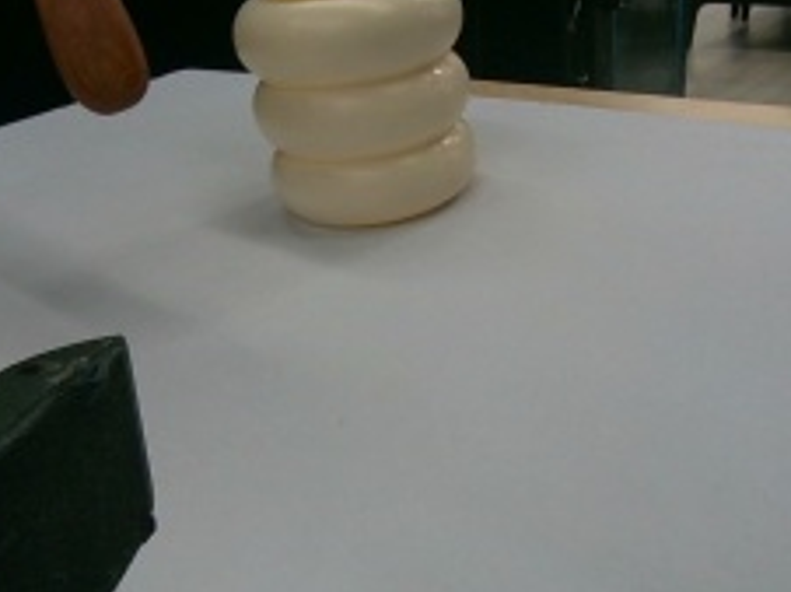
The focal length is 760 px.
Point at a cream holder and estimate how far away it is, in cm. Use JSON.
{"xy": [341, 33], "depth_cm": 30.7}
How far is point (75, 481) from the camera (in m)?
0.074
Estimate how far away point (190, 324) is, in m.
0.304
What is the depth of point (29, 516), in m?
0.067
